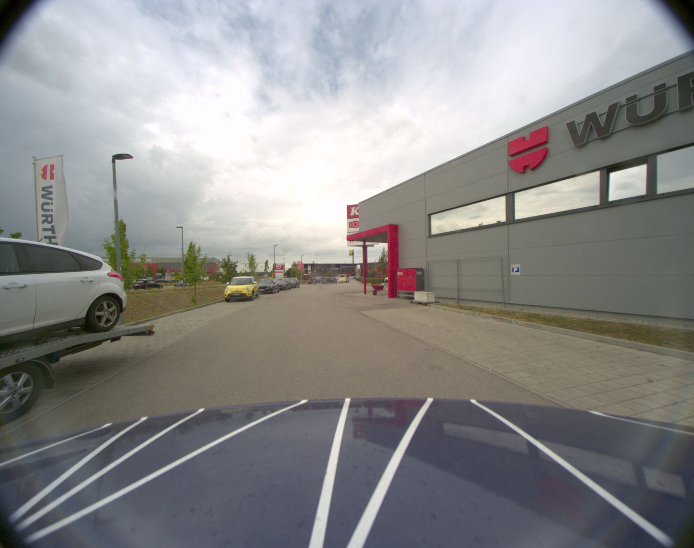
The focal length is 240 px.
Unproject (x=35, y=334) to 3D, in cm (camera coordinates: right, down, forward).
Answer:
(-406, 75, 316)

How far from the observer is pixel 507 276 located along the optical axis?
9.30 metres

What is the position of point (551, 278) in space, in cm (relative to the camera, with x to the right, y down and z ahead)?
(679, 4, 813)

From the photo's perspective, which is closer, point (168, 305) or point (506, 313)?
point (506, 313)

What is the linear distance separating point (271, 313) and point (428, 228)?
873 cm

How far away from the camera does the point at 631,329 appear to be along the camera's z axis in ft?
19.6

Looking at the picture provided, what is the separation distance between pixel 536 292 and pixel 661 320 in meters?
2.75

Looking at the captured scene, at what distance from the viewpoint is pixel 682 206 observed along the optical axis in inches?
233

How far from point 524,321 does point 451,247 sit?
485 cm

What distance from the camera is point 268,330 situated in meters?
7.54

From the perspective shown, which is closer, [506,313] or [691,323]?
[691,323]

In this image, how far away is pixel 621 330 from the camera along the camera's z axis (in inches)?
234

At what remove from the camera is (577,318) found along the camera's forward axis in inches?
302

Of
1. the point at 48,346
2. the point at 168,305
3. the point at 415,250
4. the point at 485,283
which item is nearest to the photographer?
the point at 48,346

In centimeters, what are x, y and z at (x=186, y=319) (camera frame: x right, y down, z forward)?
(-695, 181, 1045)

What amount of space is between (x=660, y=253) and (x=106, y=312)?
12.4 m

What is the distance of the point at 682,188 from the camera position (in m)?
5.94

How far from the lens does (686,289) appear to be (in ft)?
19.3

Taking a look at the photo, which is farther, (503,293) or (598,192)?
(503,293)

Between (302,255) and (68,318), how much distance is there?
4806cm

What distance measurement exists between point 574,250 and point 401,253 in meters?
7.70

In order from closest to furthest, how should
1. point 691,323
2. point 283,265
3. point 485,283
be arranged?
point 691,323
point 485,283
point 283,265

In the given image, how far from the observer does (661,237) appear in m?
6.17
